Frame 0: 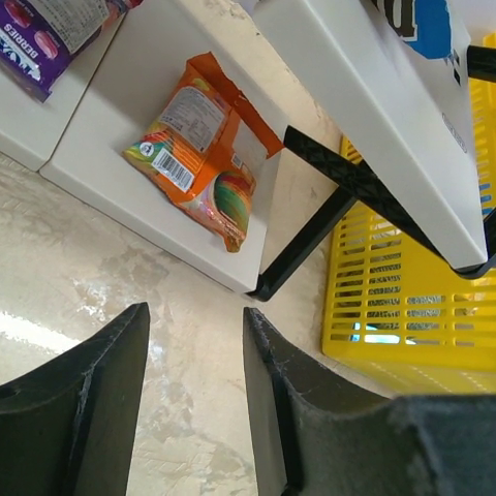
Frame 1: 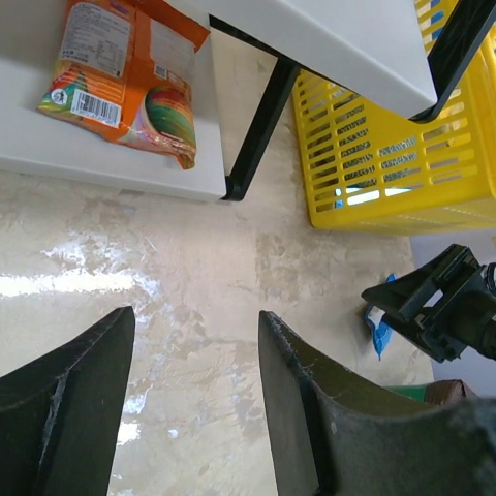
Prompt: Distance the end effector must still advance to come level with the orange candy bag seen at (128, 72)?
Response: ~0.237 m

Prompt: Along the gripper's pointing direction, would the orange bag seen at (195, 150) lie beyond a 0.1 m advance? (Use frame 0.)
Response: yep

